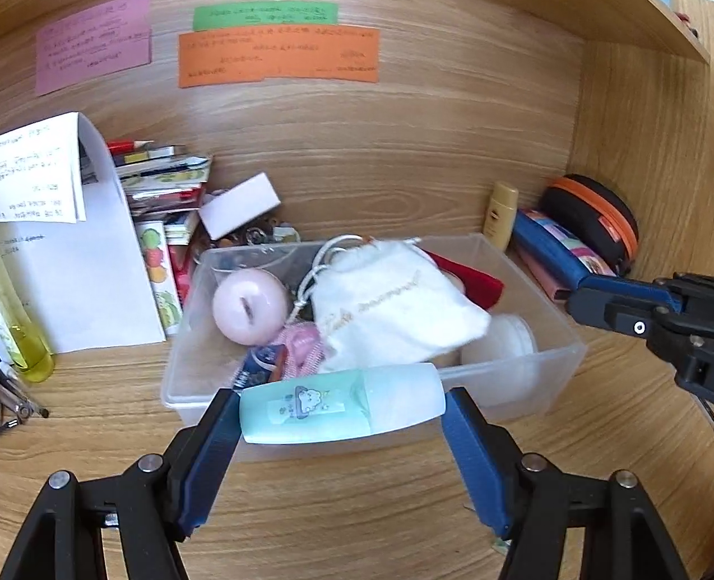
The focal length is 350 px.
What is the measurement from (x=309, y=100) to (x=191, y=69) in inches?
5.14

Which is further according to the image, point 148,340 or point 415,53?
point 415,53

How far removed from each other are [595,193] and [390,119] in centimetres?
27.3

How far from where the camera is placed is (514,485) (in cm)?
6.7

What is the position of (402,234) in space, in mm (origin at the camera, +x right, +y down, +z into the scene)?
(59, -72, 441)

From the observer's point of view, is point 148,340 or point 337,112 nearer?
point 148,340

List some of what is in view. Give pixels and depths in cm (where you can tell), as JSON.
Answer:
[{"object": "folded white paper", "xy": [80, 279], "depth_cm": 22.6}, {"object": "white drawstring pouch", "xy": [400, 307], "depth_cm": 19.5}, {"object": "frosted cap", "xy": [406, 397], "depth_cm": 11.4}, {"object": "clear plastic bin", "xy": [540, 375]}, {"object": "tabletop", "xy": [344, 548], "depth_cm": 15.2}]

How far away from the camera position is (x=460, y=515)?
171 mm

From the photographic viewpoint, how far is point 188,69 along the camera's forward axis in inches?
10.44

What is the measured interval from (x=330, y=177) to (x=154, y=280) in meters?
0.22

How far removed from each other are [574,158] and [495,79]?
0.18 metres

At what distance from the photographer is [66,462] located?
160mm

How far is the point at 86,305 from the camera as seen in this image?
0.781 ft

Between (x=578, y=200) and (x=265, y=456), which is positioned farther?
(x=578, y=200)

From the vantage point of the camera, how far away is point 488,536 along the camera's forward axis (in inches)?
6.20

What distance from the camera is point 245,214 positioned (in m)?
0.30

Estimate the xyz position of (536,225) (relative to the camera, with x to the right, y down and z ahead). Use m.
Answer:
(0.231, -0.085, 0.397)

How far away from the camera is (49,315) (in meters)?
0.23
